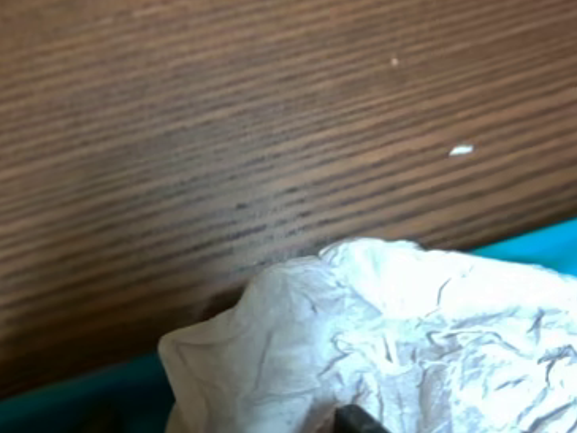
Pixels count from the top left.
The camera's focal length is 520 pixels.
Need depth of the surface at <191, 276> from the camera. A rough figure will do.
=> Looks like 13 centimeters.
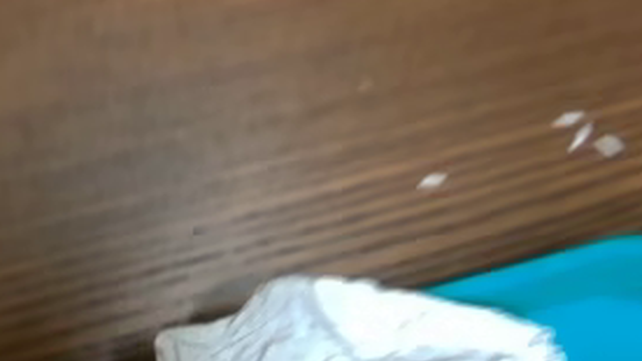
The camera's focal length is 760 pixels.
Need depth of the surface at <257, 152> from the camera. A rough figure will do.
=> Looks like 19 centimeters.
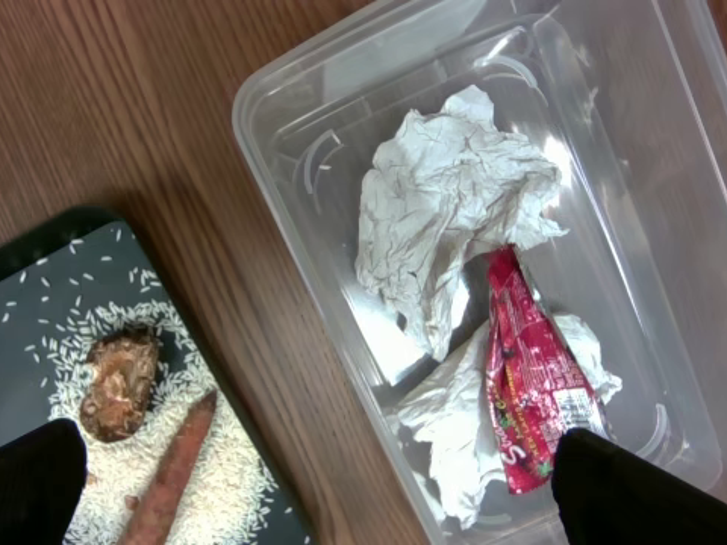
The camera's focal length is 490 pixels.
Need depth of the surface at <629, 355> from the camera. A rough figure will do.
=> Looks like 33 centimeters.
